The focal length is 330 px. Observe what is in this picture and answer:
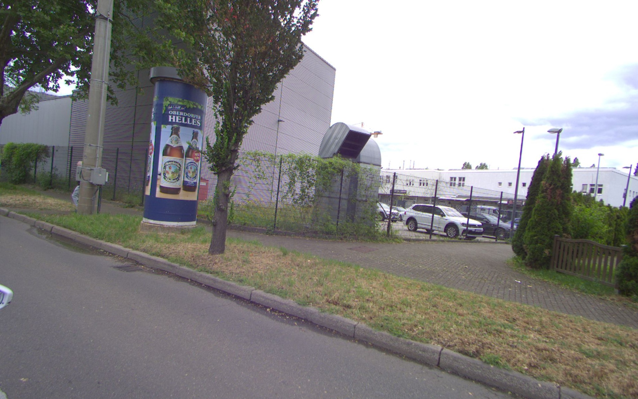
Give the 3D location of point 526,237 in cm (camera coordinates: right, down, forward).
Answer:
(634, 87, 1007)

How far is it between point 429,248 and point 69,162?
65.3ft

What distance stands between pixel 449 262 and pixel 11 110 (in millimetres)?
20161

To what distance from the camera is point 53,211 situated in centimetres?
1161

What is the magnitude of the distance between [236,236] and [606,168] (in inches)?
2478

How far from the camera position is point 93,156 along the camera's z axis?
10.5 m

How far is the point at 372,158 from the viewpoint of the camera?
13958 millimetres

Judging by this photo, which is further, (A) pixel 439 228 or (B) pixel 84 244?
(A) pixel 439 228

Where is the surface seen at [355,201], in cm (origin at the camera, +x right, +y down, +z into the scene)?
(133, -24, 1242)

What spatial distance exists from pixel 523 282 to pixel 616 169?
60843 mm

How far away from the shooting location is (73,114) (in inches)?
986

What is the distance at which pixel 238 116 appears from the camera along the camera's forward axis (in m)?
6.46

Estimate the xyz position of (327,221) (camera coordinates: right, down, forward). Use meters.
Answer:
(0.27, 0.46, 11.87)

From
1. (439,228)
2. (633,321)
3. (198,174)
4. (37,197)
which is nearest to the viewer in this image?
(633,321)

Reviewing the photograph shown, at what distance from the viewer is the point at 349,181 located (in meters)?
12.1

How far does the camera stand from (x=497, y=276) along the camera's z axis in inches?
336

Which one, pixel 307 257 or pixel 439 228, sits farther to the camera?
pixel 439 228

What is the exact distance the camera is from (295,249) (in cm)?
910

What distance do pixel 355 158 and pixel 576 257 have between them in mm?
7691

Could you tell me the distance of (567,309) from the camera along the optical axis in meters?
5.99

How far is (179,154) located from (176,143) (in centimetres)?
28

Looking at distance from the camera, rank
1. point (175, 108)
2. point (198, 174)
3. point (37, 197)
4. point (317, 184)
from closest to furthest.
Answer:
point (175, 108)
point (198, 174)
point (317, 184)
point (37, 197)

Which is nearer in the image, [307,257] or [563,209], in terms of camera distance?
[307,257]
